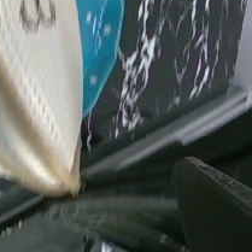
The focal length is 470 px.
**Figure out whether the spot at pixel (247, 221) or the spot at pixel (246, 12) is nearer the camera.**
The spot at pixel (247, 221)

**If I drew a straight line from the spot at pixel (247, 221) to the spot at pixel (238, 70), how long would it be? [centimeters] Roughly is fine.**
73 cm

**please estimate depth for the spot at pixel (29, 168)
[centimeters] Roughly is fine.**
19 cm

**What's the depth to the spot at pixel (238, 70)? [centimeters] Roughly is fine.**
81 cm

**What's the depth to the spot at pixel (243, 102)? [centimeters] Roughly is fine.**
82 cm

